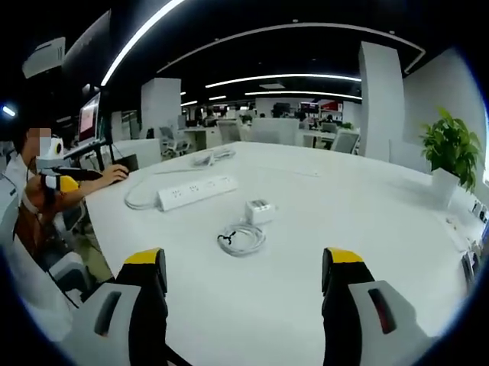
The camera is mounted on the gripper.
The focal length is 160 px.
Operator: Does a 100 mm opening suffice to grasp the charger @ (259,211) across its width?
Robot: yes
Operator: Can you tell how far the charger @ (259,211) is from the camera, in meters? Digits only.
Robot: 0.281
